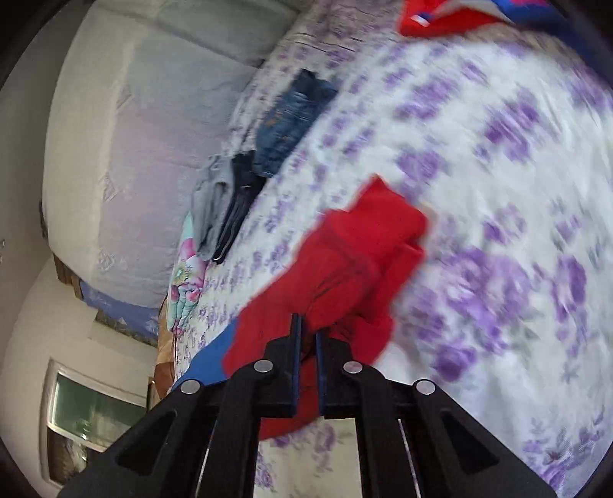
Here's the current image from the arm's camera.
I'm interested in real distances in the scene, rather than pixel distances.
Point 235,221 to point 259,74, how far? Tell me briefly.
Straight-line distance, point 235,221 to point 259,74: 0.507 meters.
Depth of point 259,74 from the viewer? Use a full sentence.
Looking through the camera, point 259,74 is about 0.569 meters away.
What's the camera depth reading for point 288,460? Use a full sentence.
The camera is separated from point 288,460 by 0.142 meters.
How much distance lies between point 204,228 and point 364,372, point to point? Use a full sentence.
In the real scene, point 204,228 and point 364,372 are separated by 0.558 meters, point to point.
